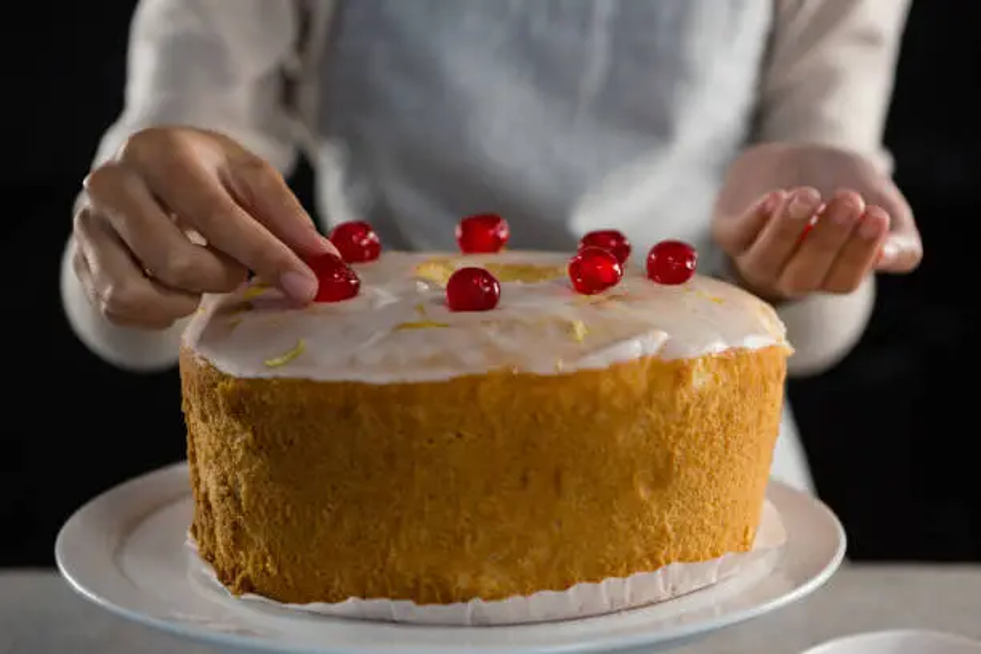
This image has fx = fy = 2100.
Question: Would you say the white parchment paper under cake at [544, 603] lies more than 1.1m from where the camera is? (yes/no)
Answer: No

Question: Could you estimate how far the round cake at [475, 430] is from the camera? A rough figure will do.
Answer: Approx. 77cm

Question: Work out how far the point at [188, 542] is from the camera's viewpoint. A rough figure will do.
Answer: Approx. 86cm

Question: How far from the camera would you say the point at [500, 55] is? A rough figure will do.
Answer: Approx. 108cm

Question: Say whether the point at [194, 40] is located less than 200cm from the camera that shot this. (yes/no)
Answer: Yes

